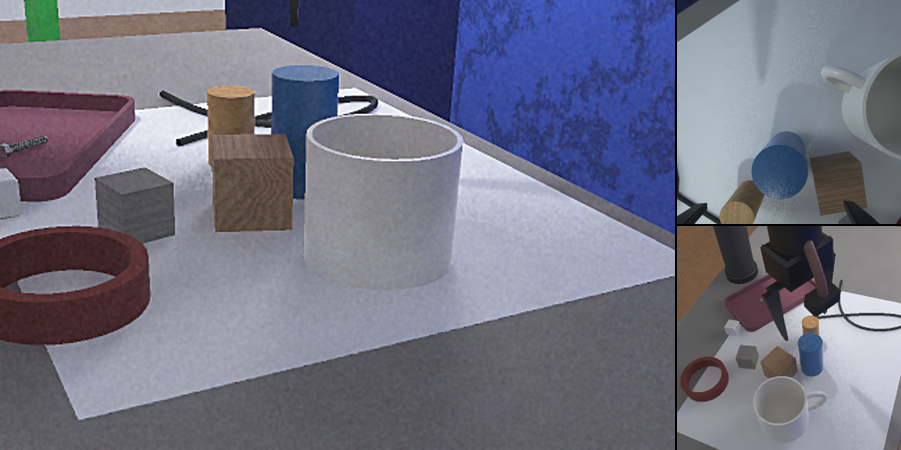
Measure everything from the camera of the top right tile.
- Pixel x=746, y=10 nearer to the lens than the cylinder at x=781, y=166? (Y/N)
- N
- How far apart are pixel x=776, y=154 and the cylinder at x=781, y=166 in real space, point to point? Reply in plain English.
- The cylinder at x=781, y=166 lies at a distance from pixel x=776, y=154 of about 0.011 m.
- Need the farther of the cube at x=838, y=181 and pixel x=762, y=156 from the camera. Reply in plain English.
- For the cube at x=838, y=181 versus pixel x=762, y=156, the deeper object is the cube at x=838, y=181.
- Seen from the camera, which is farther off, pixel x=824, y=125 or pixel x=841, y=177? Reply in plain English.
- As for pixel x=824, y=125 and pixel x=841, y=177, the farther away is pixel x=824, y=125.
